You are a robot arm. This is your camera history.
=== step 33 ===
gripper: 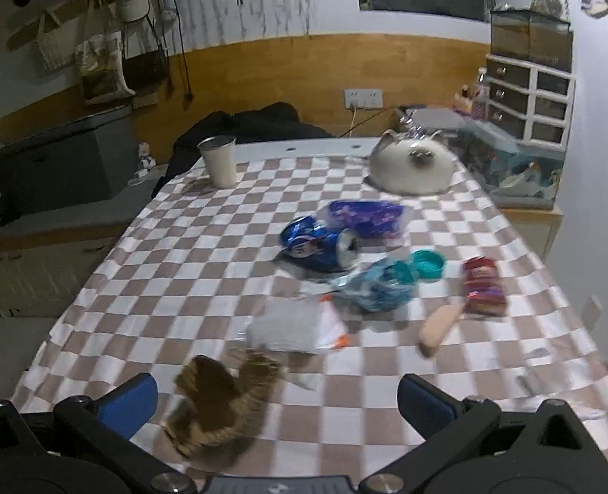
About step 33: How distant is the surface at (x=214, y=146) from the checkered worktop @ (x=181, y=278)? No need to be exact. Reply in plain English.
Straight-line distance, the checkered worktop @ (x=181, y=278) to the surface at (x=214, y=146): 348 millimeters.
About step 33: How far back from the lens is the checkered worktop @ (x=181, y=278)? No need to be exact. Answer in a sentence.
Along the camera's viewing axis, the checkered worktop @ (x=181, y=278) is 499 millimeters out.
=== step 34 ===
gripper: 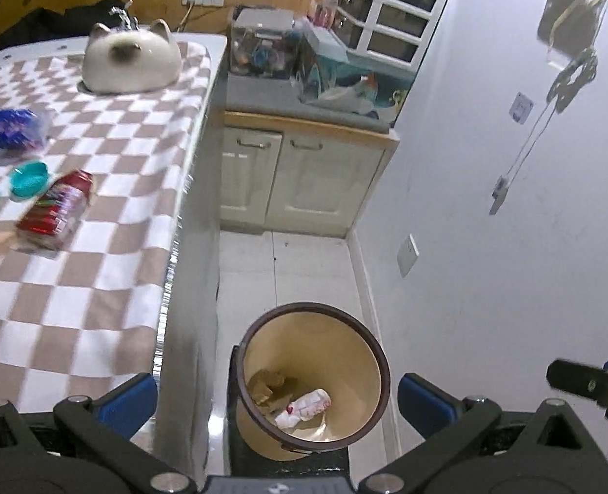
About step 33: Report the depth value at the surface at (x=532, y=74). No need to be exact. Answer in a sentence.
The distance from the camera to the surface at (x=532, y=74) is 909 millimeters.
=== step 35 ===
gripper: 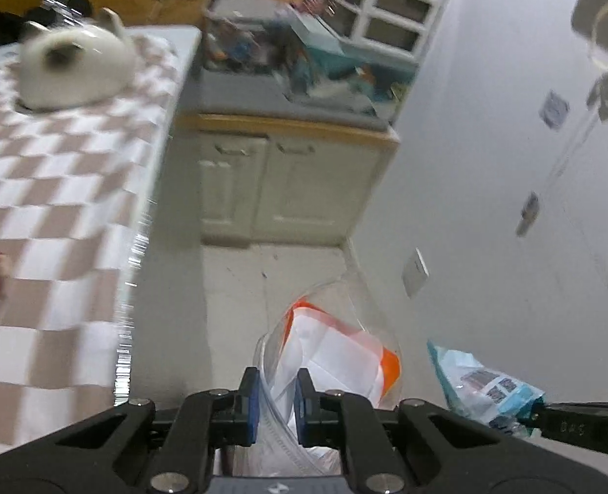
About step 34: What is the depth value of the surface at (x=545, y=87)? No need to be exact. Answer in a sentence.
From the lens, the surface at (x=545, y=87) is about 518 millimeters away.
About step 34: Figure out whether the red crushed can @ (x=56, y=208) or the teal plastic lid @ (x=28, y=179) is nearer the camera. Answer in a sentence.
Checking the teal plastic lid @ (x=28, y=179) against the red crushed can @ (x=56, y=208), the one with less depth is the red crushed can.
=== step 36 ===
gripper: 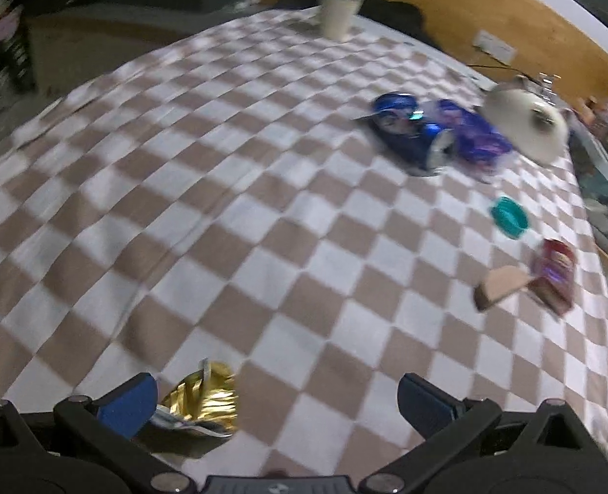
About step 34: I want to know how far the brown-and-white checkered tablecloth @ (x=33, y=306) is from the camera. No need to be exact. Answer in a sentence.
The brown-and-white checkered tablecloth @ (x=33, y=306) appears at a camera distance of 236 millimeters.
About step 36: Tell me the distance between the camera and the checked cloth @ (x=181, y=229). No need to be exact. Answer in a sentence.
The distance between the lens and the checked cloth @ (x=181, y=229) is 254 millimeters.
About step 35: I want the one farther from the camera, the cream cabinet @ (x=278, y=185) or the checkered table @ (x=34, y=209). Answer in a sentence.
Of the cream cabinet @ (x=278, y=185) and the checkered table @ (x=34, y=209), the more remote from the camera is the cream cabinet.
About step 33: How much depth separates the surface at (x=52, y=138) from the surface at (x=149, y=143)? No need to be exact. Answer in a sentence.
The surface at (x=149, y=143) sits deeper in the scene than the surface at (x=52, y=138), by 393 millimeters.
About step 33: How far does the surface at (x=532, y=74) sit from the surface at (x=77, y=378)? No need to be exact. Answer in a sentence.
The surface at (x=77, y=378) and the surface at (x=532, y=74) sit about 1359 millimeters from each other.
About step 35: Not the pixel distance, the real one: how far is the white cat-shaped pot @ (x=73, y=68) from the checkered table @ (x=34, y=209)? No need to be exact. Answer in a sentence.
The distance from the white cat-shaped pot @ (x=73, y=68) to the checkered table @ (x=34, y=209) is 204 millimeters.
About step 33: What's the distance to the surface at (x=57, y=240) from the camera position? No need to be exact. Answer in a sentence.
Measured from the camera, the surface at (x=57, y=240) is 1266 millimeters away.
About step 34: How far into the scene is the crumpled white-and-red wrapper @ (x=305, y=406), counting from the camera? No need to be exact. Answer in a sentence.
From where the picture was taken, the crumpled white-and-red wrapper @ (x=305, y=406) is about 676 millimeters away.
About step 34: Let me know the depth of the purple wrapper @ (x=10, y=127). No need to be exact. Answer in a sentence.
In camera coordinates, the purple wrapper @ (x=10, y=127) has a depth of 328 millimeters.
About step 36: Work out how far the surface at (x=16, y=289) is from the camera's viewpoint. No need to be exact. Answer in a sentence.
As far as I can tell, the surface at (x=16, y=289) is 186 millimeters from the camera.
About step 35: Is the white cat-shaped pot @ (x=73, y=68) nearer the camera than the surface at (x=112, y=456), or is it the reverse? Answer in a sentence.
For the white cat-shaped pot @ (x=73, y=68) versus the surface at (x=112, y=456), closer to the camera is the surface at (x=112, y=456).
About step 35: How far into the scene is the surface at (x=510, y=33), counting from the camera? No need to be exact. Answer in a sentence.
From the lens, the surface at (x=510, y=33) is about 543 millimeters away.
